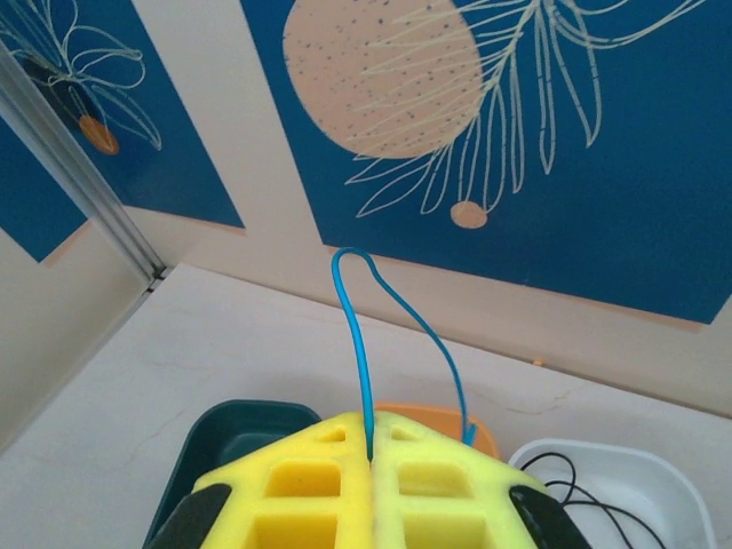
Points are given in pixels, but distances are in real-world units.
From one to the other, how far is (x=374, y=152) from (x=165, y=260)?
0.546 meters

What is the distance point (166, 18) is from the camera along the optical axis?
16.15 inches

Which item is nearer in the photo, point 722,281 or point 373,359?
point 722,281

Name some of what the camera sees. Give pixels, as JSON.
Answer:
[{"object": "blue cable", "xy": [358, 333]}]

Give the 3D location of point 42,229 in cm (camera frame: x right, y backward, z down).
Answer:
(-47.0, -65.2, -6.6)

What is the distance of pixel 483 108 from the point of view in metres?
0.349

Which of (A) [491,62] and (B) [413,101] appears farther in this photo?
(B) [413,101]

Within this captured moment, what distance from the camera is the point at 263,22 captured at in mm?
372

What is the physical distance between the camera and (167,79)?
468 mm

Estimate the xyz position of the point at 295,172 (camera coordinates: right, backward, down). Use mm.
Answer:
(-75, -494, -112)

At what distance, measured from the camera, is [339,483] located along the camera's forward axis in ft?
0.228

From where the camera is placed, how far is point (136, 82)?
0.491 metres

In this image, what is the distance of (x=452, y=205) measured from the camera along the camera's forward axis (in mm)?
436

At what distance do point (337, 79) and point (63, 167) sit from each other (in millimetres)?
492

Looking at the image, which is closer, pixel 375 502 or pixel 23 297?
pixel 375 502

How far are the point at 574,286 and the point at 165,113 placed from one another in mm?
483

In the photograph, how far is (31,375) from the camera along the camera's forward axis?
679mm

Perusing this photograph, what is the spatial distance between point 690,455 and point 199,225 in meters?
0.671
